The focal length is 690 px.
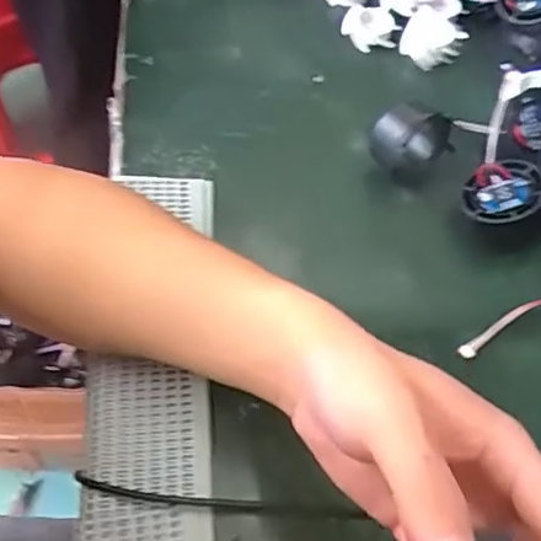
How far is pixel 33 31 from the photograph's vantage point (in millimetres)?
899

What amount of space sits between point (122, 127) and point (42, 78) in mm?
572

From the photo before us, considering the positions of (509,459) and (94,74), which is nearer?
(509,459)

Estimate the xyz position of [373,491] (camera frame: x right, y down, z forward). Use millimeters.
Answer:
(42, 90, 284)

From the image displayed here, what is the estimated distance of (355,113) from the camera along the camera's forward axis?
0.48m

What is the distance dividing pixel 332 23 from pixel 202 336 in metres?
0.31

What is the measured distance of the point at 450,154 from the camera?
0.45 metres

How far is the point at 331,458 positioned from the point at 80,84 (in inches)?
31.57

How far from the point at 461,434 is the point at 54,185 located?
0.785 feet

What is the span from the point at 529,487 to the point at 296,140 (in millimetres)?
300

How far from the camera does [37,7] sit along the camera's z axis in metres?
0.86

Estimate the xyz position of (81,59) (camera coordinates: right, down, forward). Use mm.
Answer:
(-247, -278, 920)

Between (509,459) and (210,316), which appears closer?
(509,459)

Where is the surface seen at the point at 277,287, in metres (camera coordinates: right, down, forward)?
(0.003, 0.007, 0.311)

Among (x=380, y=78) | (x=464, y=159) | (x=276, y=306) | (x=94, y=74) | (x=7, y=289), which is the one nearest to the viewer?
(x=276, y=306)

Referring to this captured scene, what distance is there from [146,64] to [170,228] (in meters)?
0.20

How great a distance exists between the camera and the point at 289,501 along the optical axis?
0.35 meters

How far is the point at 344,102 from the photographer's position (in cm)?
48.9

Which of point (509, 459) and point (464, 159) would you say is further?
point (464, 159)

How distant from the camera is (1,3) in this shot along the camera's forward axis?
0.84 m

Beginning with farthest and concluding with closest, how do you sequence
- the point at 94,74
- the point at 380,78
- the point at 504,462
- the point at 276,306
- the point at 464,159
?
the point at 94,74, the point at 380,78, the point at 464,159, the point at 276,306, the point at 504,462

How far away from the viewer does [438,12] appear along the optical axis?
0.52 m

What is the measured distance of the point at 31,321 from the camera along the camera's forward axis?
370mm
